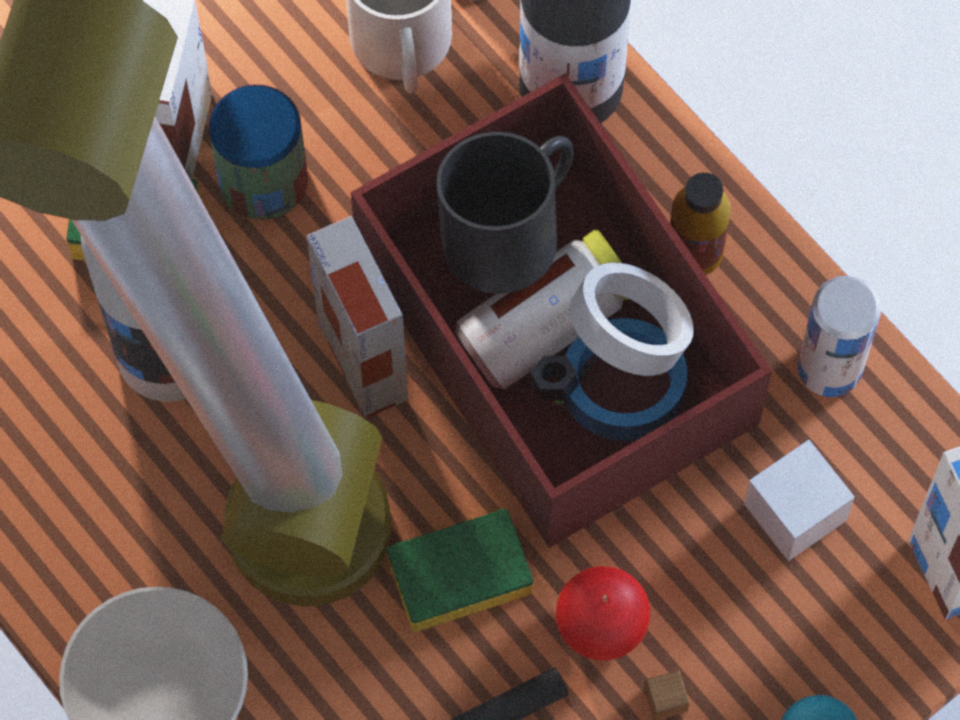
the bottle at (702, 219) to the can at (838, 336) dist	0.5 feet
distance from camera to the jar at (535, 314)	8.0 feet
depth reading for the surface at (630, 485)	8.0 feet
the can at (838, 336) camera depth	7.8 feet
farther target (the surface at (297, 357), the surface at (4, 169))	the surface at (297, 357)
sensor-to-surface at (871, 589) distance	8.0 feet
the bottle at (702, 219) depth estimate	8.1 feet
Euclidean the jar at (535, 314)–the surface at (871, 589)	1.1 feet
